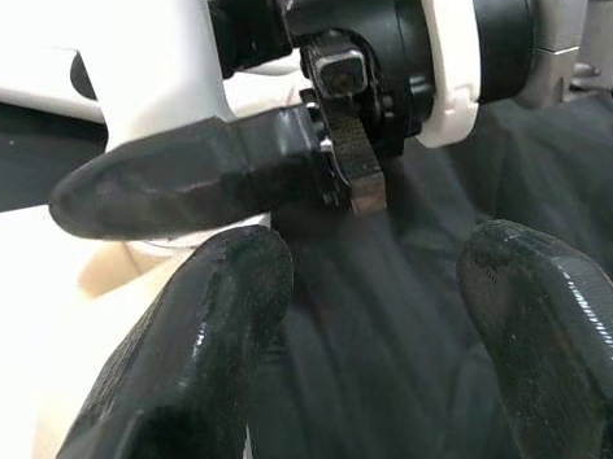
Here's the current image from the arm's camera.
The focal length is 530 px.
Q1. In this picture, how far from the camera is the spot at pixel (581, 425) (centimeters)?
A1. 5.9 centimeters.

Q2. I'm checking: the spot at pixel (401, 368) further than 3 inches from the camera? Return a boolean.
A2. True

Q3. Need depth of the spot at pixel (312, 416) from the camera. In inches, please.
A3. 7.1 inches.

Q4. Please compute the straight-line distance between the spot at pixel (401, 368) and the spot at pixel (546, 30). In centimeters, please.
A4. 12.1 centimeters.

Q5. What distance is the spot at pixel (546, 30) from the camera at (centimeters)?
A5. 13.4 centimeters.

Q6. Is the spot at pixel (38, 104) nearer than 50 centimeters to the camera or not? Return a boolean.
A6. True

